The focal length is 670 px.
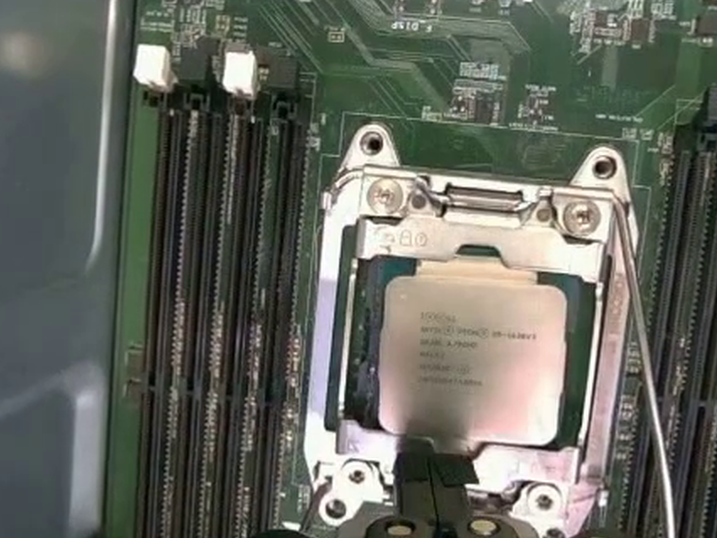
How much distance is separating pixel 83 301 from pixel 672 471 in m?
0.152

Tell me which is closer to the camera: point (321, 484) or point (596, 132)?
point (596, 132)

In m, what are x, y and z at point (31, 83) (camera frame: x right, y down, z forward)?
(-0.067, -0.038, 0.137)

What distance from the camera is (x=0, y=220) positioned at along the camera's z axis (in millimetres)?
134

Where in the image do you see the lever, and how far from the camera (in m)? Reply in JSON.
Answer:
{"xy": [645, 371], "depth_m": 0.163}

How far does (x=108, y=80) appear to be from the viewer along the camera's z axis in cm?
16.4

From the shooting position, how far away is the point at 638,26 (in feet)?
0.499

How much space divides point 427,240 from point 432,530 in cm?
6.7

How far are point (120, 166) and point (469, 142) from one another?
0.089 m

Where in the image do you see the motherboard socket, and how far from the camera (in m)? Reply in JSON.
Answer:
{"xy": [346, 321], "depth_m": 0.168}

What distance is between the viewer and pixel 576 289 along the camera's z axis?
6.21 inches

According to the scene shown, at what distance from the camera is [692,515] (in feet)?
0.546

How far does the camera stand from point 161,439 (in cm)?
18.2

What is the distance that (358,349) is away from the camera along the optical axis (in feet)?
0.553

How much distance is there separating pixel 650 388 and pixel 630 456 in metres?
0.018

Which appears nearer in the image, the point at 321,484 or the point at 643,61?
the point at 643,61

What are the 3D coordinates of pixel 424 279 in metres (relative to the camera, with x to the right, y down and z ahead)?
(0.016, 0.002, 0.160)

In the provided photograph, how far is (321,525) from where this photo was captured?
18.0 centimetres

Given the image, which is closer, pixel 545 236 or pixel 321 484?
pixel 545 236
